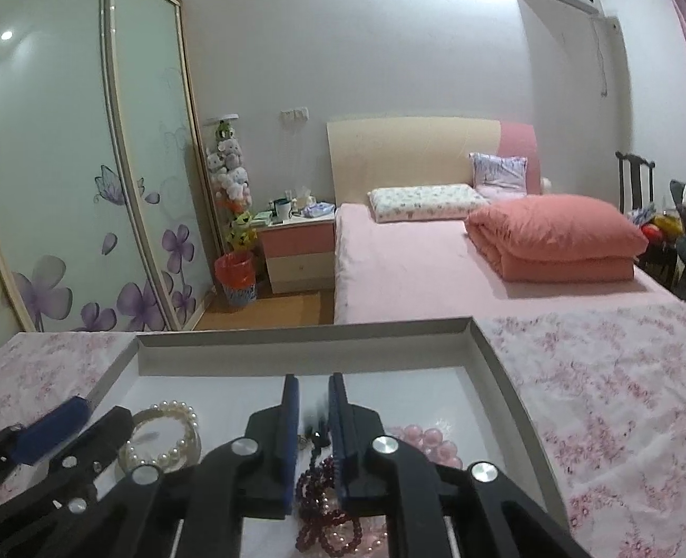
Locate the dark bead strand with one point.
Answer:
(316, 436)

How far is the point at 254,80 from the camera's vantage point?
1.802 meters

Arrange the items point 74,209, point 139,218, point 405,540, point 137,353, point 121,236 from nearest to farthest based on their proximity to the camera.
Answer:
point 405,540 < point 137,353 < point 74,209 < point 121,236 < point 139,218

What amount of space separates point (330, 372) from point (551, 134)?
2563 millimetres

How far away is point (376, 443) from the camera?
0.076 metres

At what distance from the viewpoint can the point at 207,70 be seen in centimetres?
174.5

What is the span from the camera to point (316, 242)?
1.892 metres

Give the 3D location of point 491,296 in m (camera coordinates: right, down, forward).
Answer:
(0.478, 0.047, 0.965)

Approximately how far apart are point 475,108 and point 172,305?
2262mm

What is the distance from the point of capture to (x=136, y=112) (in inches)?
48.38

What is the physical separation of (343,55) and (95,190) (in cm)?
166.5

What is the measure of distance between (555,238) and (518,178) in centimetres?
116.8

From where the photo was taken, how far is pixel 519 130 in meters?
1.845

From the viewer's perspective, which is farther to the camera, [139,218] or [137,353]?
[139,218]

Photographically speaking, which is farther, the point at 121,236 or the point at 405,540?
the point at 121,236

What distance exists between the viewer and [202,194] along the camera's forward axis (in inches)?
78.91

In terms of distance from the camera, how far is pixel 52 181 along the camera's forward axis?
0.765 meters

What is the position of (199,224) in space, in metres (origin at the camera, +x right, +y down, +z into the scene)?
(-0.932, -0.373, 1.960)
